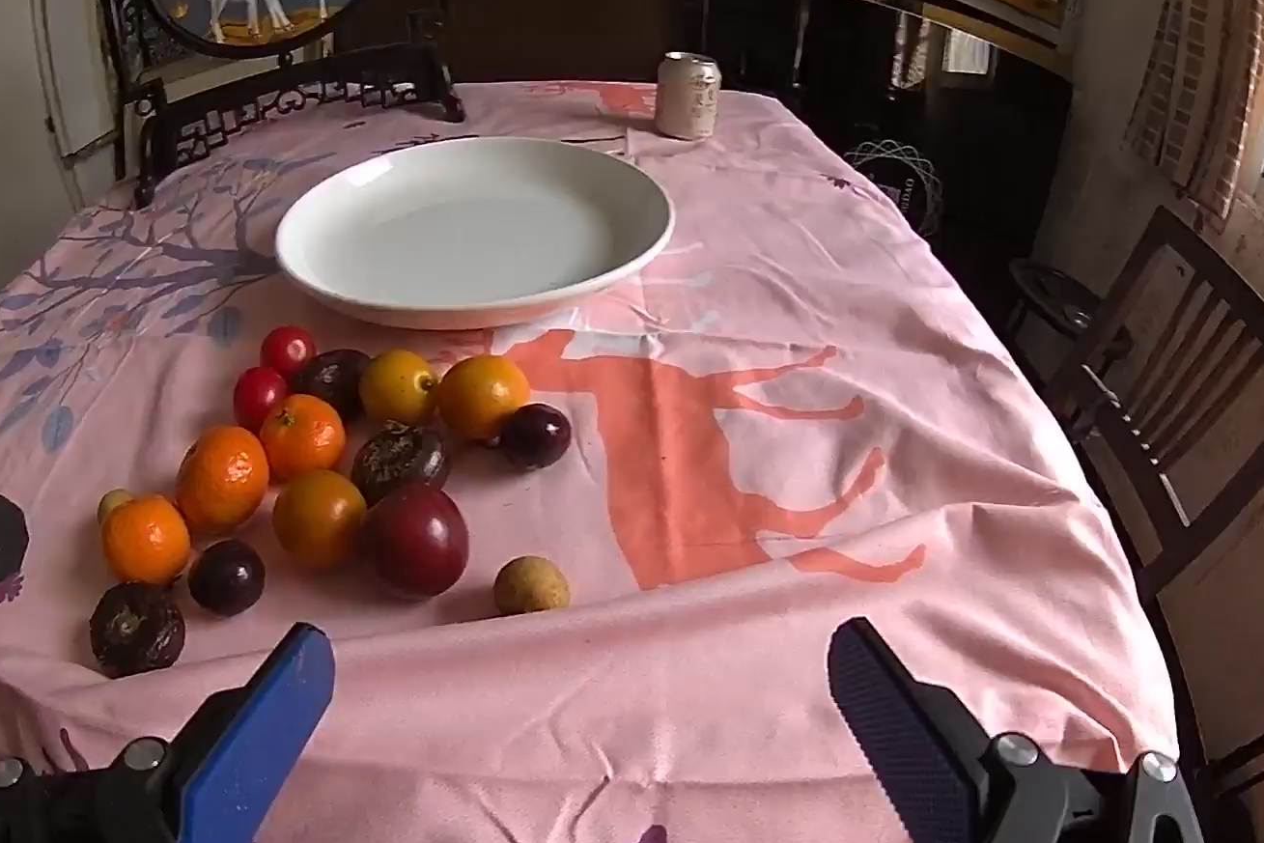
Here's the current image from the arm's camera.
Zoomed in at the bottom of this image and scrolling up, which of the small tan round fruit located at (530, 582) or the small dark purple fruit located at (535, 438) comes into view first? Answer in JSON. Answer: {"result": "the small tan round fruit"}
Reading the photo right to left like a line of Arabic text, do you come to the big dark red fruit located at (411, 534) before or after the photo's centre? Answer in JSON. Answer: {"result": "after"}
